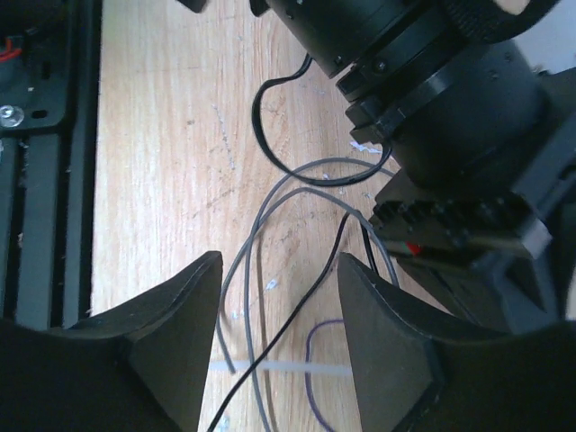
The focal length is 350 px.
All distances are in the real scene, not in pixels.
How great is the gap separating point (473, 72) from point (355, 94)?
38 mm

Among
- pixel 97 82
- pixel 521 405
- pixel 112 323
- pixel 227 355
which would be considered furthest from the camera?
pixel 97 82

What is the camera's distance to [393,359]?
2.85 inches

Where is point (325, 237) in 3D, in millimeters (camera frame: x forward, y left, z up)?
(233, -23, -12)

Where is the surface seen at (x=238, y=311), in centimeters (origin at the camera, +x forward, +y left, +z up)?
(22.0, 3.2, -5.8)

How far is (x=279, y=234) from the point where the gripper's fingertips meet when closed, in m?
0.084

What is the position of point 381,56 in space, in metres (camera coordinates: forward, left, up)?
(0.113, -0.029, 0.052)

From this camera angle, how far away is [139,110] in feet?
0.830

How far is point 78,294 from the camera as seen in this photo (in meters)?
0.220

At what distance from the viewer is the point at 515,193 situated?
4.03 inches

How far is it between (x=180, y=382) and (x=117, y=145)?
201 millimetres

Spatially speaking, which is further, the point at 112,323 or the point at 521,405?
the point at 112,323

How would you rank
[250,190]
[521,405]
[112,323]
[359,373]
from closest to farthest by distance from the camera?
[521,405] < [112,323] < [359,373] < [250,190]

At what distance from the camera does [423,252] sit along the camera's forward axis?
142 mm

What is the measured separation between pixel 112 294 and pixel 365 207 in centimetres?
17.3

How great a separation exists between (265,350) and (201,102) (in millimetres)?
176

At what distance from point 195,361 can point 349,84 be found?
108 mm

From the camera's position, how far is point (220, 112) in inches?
9.97

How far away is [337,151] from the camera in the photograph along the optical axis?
0.247 meters

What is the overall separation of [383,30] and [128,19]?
0.245 m

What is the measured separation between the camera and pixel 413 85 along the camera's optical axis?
11.4 cm

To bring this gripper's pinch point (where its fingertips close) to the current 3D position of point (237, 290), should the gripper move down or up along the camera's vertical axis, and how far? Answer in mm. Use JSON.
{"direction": "down", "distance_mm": 27}

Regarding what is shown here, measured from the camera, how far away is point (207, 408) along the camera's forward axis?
20.7cm

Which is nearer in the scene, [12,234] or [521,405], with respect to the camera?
[521,405]

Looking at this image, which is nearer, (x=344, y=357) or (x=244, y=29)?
(x=344, y=357)

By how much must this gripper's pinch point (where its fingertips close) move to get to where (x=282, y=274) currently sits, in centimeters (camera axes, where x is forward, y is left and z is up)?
(7.7, 0.0, -1.8)

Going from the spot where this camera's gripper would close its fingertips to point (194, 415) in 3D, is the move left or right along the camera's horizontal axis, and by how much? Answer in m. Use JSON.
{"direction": "left", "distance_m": 0.024}
